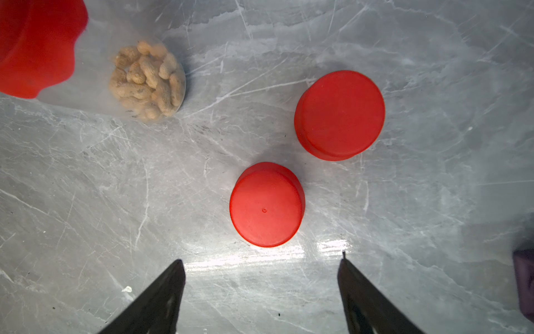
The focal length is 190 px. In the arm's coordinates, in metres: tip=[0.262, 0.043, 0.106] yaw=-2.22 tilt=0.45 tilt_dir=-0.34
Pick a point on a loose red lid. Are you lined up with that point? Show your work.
Loose red lid: at (267, 204)
Where the gripper would land: (274, 222)
Error right in the picture: about -0.006 m
Error up in the picture: about 0.014 m
Picture right, in the arm's axes = (cos(yaw), sin(yaw)) = (cos(-2.22), sin(-2.22)) = (-0.605, -0.797)
Picture up, in the arm's axes = (-sin(yaw), cos(yaw)) = (0.797, -0.605)
Move = error right * picture right + error up * picture up = -0.006 * (-0.605, -0.797) + 0.014 * (0.797, -0.605) = (0.015, -0.004) m
Target = tip + move = (0.262, 0.043) + (0.015, -0.004) = (0.277, 0.039) m
Distance to move = sqrt(0.015^2 + (-0.004)^2) = 0.016 m
Lined up (within 0.02 m)? 0.016 < 0.02, so yes
